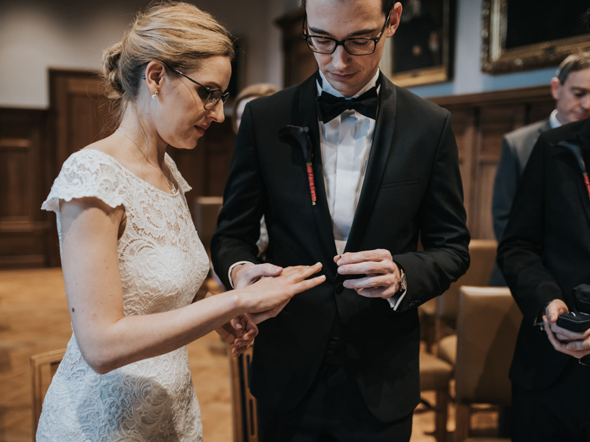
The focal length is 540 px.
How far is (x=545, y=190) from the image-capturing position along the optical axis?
167 cm

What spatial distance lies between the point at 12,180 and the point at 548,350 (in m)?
8.36

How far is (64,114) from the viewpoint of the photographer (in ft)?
27.5

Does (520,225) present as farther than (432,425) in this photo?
No

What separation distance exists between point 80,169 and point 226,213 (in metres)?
0.41

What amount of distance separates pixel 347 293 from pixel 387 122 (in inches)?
17.8

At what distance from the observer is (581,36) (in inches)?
158

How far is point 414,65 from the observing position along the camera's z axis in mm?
5716

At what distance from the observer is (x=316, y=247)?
1.38 meters

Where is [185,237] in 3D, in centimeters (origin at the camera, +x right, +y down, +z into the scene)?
(-30, 5, 146)

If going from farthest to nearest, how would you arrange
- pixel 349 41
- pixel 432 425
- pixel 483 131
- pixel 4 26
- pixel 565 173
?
1. pixel 4 26
2. pixel 483 131
3. pixel 432 425
4. pixel 565 173
5. pixel 349 41

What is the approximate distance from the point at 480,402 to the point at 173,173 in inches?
66.0

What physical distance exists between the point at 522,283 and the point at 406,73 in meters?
4.63

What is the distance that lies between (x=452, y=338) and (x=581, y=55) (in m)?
1.71

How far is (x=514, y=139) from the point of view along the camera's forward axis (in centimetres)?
301

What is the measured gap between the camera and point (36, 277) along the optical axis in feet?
25.7

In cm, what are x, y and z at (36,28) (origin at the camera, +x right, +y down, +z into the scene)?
(-393, -292, 818)

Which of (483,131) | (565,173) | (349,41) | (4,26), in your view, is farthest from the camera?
(4,26)

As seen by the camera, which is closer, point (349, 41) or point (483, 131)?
point (349, 41)

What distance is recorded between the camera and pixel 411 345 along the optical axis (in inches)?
56.3

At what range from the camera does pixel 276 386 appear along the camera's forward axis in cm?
140

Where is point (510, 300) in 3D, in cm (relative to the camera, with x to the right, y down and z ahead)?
(92, 34, 232)

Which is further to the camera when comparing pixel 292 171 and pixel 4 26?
pixel 4 26
